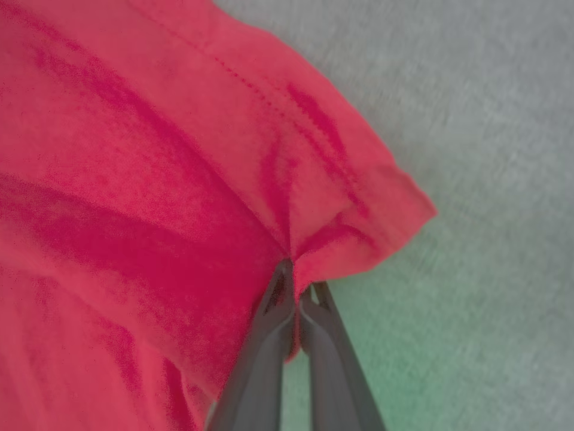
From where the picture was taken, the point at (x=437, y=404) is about 0.116 m away.
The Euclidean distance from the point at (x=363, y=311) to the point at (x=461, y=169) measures 0.066 m.
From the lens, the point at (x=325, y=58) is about 0.110 m away.
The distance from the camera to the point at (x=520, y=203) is 0.113 m.
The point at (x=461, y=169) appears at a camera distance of 0.112 m.
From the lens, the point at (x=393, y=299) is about 0.113 m away.
